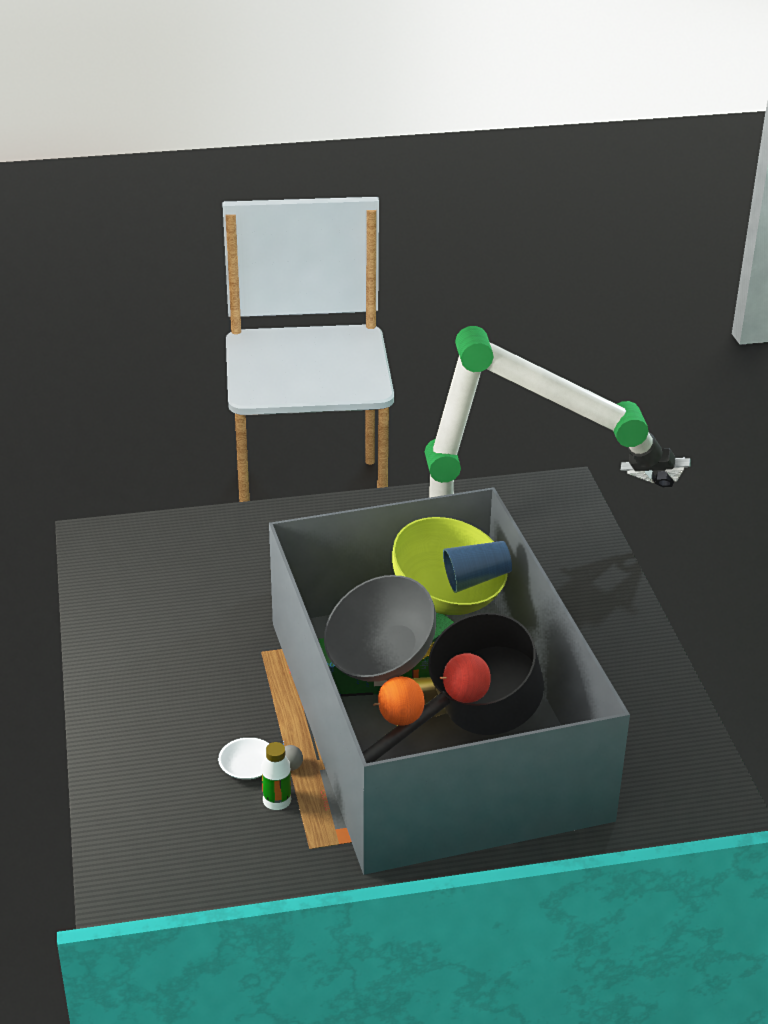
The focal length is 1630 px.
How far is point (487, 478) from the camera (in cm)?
324.3
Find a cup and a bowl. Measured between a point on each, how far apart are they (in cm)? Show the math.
Cup: at (476, 564), depth ≈ 266.9 cm
Bowl: at (243, 758), depth ≈ 258.8 cm
Difference across the image ≈ 48.3 cm
Depth difference = 266.9 − 258.8 = 8.1 cm
Total distance = √(difference across the image² + depth difference²) = √(48.3² + 8.1²) = 49.0 cm
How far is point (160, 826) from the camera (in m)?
2.47
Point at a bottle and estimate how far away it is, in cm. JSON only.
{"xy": [276, 777], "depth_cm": 246.3}
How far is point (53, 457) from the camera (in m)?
4.89
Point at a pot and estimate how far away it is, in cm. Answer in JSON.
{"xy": [505, 687], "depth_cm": 259.9}
